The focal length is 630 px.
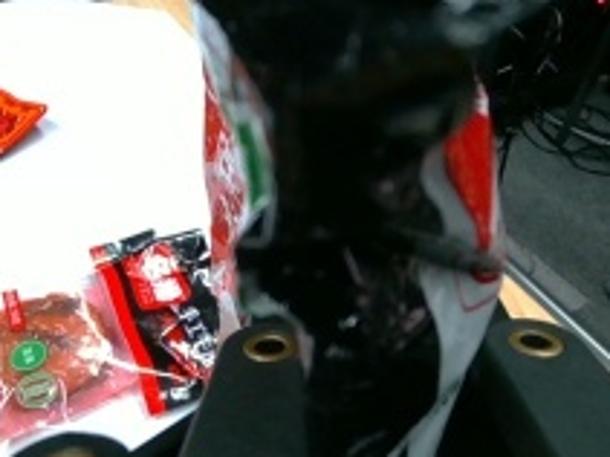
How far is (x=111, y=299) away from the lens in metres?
0.35

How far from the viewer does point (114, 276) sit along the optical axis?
14.44 inches

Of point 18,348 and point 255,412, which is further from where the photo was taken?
point 18,348

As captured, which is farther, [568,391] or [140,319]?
[140,319]

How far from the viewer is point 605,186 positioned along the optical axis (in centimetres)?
170.0

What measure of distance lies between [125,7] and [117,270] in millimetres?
379

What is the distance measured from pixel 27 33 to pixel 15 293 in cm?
33.7

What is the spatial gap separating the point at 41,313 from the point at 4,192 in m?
0.13

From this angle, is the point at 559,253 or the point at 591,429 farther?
the point at 559,253

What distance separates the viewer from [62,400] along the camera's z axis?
12.14 inches

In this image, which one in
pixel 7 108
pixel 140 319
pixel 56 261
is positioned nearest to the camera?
pixel 140 319

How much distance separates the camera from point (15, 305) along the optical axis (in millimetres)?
333

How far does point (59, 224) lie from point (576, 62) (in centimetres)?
181.0

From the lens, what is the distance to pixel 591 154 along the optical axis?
1808 mm

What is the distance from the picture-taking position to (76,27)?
59.8 centimetres

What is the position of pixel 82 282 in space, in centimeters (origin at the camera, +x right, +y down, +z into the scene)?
(-12.8, 3.0, 36.3)

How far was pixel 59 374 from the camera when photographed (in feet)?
1.02

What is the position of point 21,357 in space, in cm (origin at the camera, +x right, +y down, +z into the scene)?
(-13.9, 6.3, 31.2)

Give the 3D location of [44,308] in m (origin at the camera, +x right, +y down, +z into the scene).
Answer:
(-0.137, 0.042, 0.335)

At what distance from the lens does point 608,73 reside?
203.8 cm

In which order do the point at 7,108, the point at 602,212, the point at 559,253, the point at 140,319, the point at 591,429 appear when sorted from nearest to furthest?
the point at 591,429 < the point at 140,319 < the point at 7,108 < the point at 559,253 < the point at 602,212

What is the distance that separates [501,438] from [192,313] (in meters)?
0.30

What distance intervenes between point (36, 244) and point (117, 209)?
0.186ft
